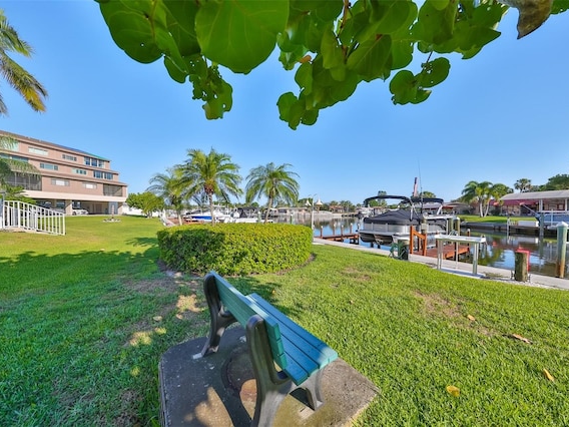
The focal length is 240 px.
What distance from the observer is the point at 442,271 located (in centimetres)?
672

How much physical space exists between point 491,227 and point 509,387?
31.2 metres

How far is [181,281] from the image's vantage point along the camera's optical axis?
4.98 meters

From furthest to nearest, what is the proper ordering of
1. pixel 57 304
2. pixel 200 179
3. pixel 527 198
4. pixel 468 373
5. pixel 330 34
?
pixel 527 198 > pixel 200 179 > pixel 57 304 > pixel 468 373 > pixel 330 34

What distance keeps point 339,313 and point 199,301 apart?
7.39ft

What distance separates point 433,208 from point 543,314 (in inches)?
712

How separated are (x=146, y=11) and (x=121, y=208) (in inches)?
2289

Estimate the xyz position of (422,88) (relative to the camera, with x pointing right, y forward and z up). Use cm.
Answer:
(57, 102, 51)

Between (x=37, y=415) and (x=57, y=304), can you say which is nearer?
(x=37, y=415)

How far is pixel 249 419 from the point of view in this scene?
172cm

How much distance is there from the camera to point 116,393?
2.02 metres

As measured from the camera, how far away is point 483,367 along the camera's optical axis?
251 cm

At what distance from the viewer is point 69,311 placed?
3455mm

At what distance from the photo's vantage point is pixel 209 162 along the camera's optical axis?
43.9 ft

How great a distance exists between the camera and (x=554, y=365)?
8.38ft

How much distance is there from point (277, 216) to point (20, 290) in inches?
945

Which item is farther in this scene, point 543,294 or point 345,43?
point 543,294

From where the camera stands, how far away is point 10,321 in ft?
10.2

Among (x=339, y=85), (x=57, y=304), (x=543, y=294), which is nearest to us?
(x=339, y=85)

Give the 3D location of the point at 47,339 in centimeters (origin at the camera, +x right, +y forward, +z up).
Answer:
(-274, 269, -145)

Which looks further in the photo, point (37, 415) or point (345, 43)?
point (37, 415)

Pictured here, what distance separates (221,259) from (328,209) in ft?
199

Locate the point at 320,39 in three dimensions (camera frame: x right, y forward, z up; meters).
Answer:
(0.11, 0.77, 0.55)
